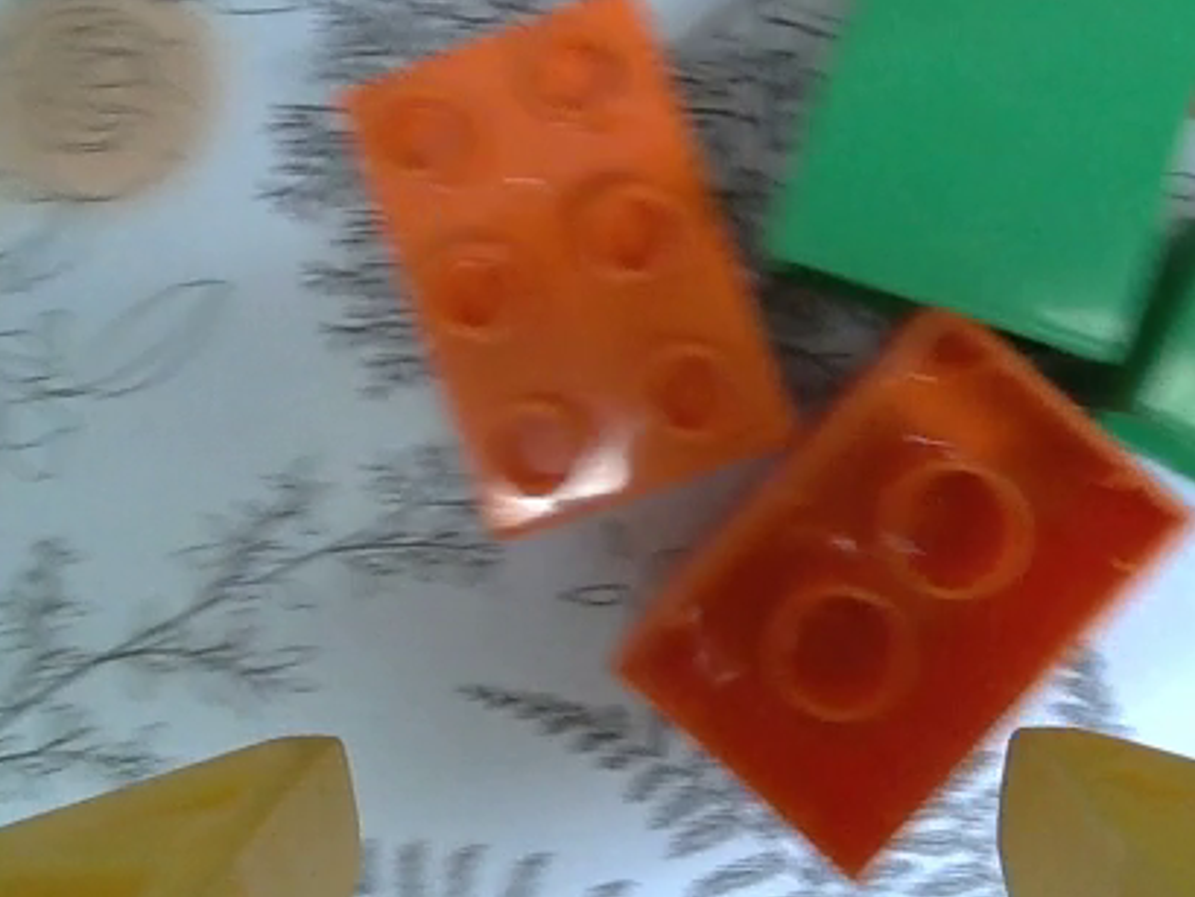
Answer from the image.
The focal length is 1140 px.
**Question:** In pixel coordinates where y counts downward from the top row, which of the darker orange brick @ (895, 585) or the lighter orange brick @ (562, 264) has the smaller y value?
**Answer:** the lighter orange brick

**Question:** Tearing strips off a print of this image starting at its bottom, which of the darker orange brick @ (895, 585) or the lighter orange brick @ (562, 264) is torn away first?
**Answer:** the darker orange brick

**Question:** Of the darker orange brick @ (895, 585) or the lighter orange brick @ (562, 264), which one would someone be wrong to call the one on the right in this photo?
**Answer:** the lighter orange brick

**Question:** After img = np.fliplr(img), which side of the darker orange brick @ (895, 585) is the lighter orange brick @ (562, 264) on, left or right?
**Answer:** right

